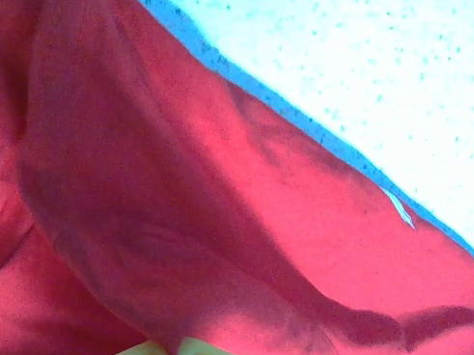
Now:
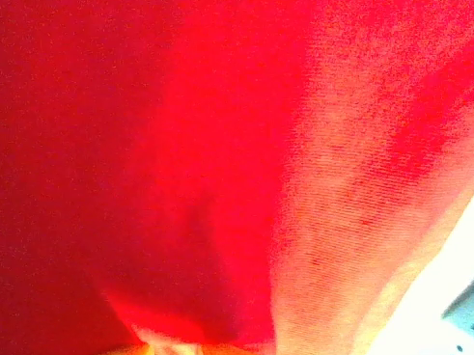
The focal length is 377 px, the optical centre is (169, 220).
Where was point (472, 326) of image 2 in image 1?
out of view
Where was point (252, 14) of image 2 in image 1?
out of view
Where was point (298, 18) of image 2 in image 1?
out of view
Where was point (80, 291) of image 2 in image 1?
out of view
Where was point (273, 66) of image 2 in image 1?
out of view
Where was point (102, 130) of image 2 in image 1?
out of view
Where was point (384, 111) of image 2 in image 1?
out of view
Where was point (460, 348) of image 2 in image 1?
out of view
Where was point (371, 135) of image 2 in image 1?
out of view
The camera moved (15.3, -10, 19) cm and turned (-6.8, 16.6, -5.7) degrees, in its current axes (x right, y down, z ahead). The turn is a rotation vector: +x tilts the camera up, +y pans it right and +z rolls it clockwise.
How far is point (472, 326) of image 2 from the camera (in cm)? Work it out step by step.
Match in image 1: out of view, so can't triangulate
Estimated depth ~ 30.4 cm
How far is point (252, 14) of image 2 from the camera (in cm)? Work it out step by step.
Match in image 1: out of view, so can't triangulate
Estimated depth ~ 7.0 cm
